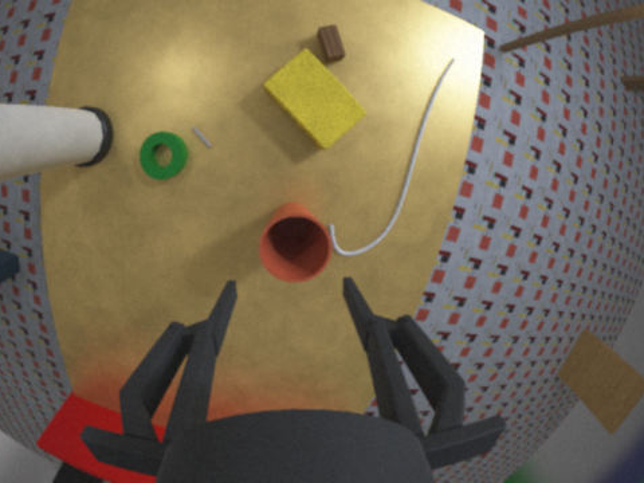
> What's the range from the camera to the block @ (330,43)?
30 cm
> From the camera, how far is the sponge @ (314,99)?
31 cm
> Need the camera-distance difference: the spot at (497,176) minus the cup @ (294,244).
105 cm
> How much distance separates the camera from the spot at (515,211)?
151 cm
